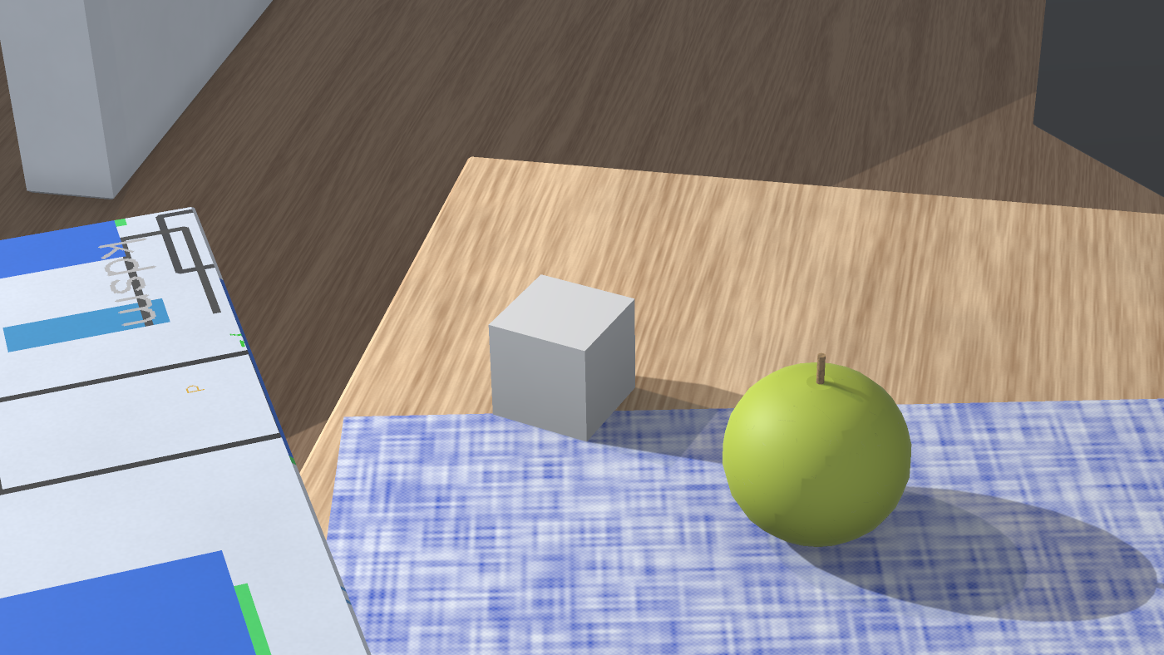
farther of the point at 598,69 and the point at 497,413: the point at 598,69
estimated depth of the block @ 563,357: 28.9 inches
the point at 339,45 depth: 101.9 inches
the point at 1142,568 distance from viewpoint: 26.9 inches
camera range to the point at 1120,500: 28.1 inches
